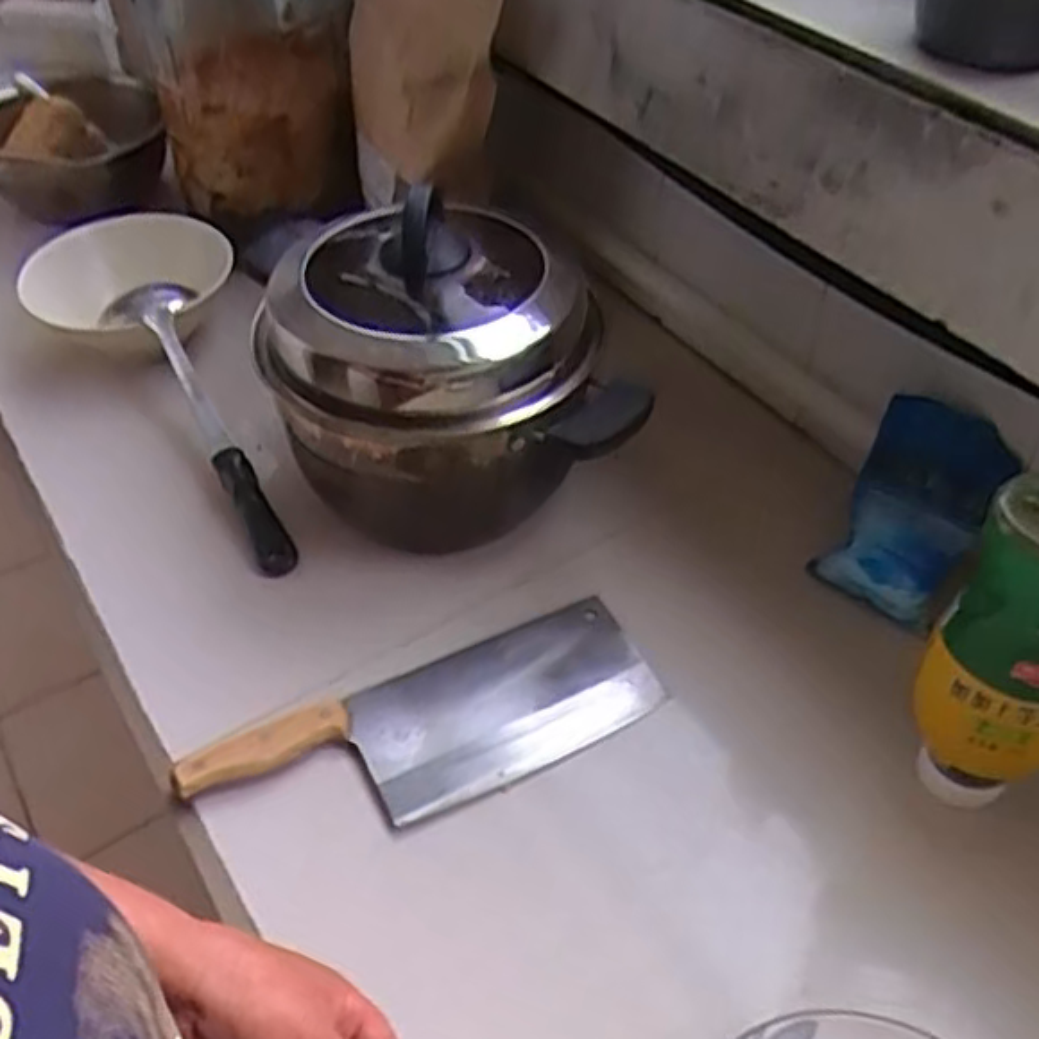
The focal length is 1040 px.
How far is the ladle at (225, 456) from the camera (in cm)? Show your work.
Endpoints: (126, 291), (297, 563)
Actual span: about 25.8 cm
Span in the image = sqrt((297 - 126)^2 + (563 - 291)^2) = 321 px
Distance from the camera = focal length * actual span / span in the image = 1040 * 25.8 / 321 = 83.6 cm
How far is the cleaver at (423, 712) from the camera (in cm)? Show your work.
Endpoints: (182, 800), (623, 631)
Actual span: about 31.4 cm
Span in the image = sqrt((623 - 182)^2 + (800 - 631)^2) = 472 px
Distance from the camera = focal length * actual span / span in the image = 1040 * 31.4 / 472 = 69.2 cm
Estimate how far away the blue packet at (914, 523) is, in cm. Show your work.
Endpoints: (972, 412), (867, 605)
Actual span: about 15.3 cm
Span in the image = sqrt((972 - 867)^2 + (605 - 412)^2) = 220 px
Distance from the camera = focal length * actual span / span in the image = 1040 * 15.3 / 220 = 72.3 cm
